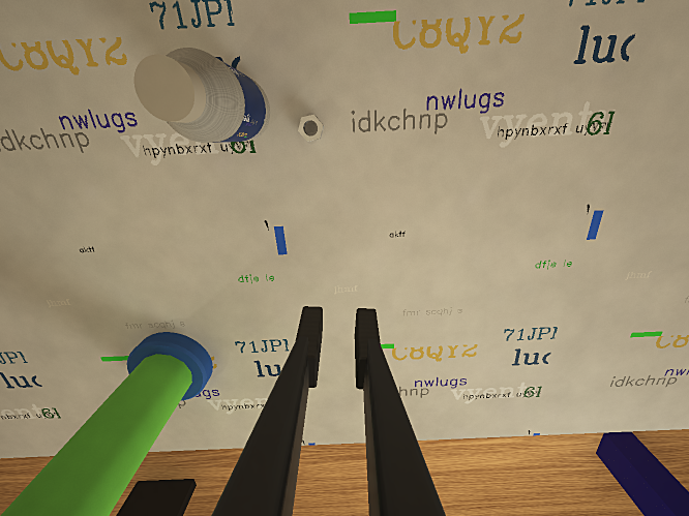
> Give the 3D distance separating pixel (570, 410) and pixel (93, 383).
0.623 m
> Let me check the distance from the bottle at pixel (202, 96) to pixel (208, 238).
0.167 m
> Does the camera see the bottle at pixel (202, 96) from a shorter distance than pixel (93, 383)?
yes
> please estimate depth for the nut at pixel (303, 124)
0.252 m
